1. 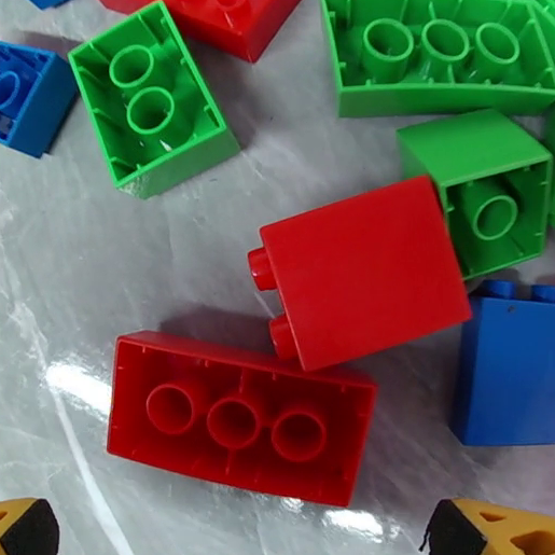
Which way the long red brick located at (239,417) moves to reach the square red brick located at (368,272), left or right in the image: right.
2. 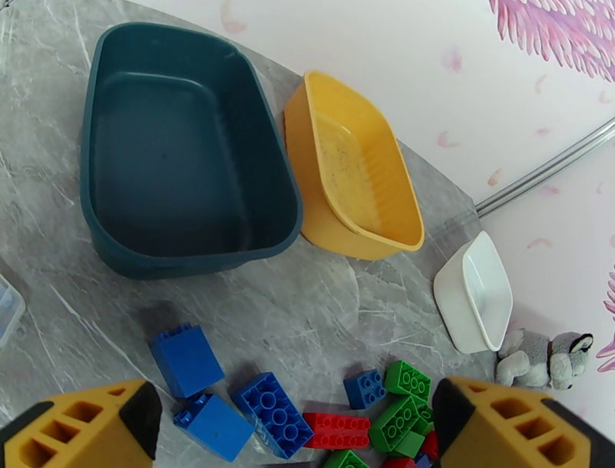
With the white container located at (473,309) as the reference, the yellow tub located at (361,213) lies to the left in the picture.
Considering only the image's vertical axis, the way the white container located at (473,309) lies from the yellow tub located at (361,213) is down.
